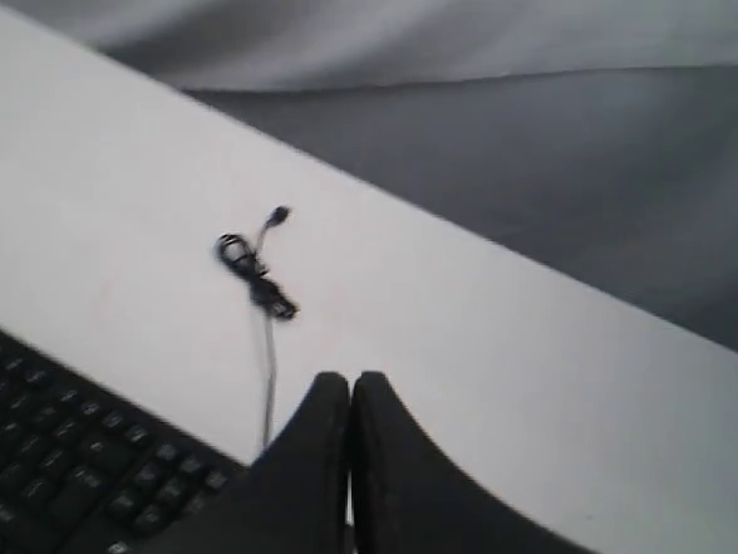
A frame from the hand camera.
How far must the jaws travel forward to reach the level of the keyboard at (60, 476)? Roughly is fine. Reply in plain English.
To be level with the keyboard, the gripper must still advance 0.21 metres.
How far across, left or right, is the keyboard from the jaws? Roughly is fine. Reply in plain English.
The arm's lateral step to align the jaws with the keyboard is 0.17 metres to the left.
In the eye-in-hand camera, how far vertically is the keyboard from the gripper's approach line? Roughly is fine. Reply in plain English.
In the gripper frame, the vertical correction needed to align with the keyboard is 0.17 metres down.
